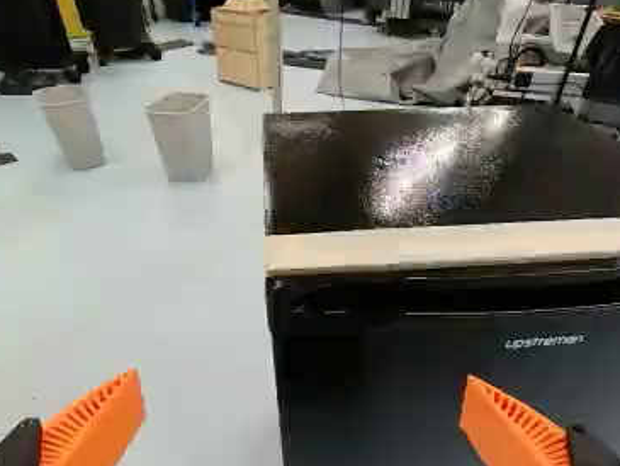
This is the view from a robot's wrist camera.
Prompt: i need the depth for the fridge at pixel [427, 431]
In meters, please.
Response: About 0.41m

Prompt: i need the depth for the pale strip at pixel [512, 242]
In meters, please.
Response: About 0.36m

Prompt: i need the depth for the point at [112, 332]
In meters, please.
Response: About 1.32m

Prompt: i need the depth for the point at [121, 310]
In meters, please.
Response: About 1.41m

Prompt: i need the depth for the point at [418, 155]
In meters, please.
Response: About 0.51m

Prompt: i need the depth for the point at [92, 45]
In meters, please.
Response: About 4.75m

